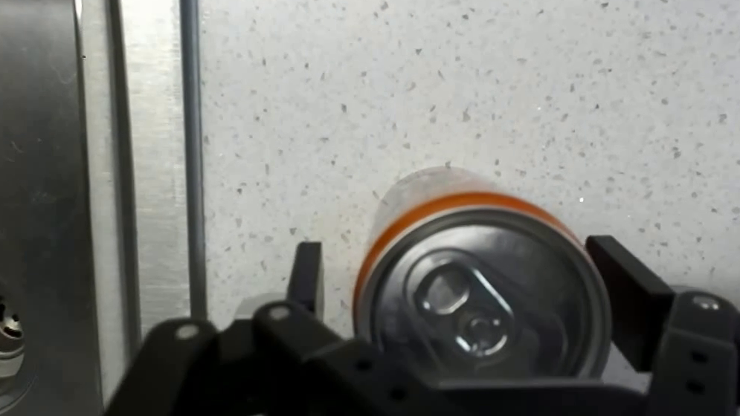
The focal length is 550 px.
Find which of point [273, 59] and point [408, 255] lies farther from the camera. Point [273, 59], by depth.
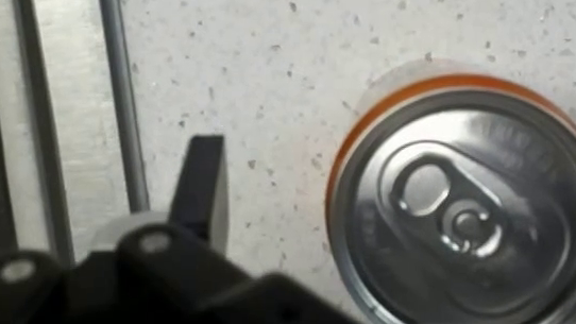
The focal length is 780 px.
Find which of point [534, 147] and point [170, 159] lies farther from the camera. Point [170, 159], by depth.
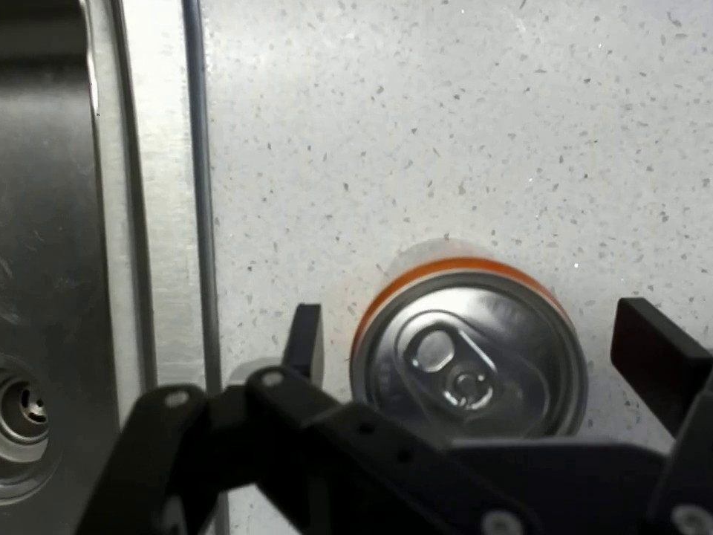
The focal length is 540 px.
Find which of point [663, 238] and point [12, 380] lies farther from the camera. Point [12, 380], by depth.
